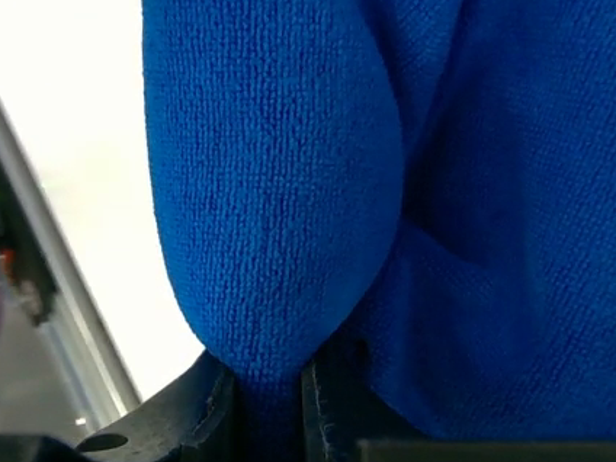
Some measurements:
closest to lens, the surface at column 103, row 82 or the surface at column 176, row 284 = The surface at column 176, row 284
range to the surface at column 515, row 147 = 12.3 centimeters
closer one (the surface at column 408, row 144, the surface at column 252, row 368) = The surface at column 252, row 368
